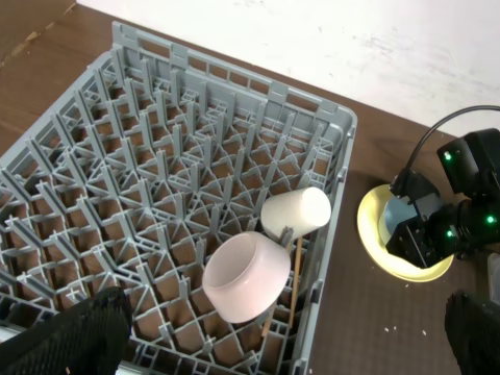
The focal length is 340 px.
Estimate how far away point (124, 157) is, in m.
0.563
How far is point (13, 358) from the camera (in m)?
0.061
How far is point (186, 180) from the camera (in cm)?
56.1
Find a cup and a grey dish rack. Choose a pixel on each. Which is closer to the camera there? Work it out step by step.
Cup: at (246, 274), depth ≈ 39.4 cm
Grey dish rack: at (140, 175), depth ≈ 55.2 cm
Depths: 39.4 < 55.2
Answer: cup
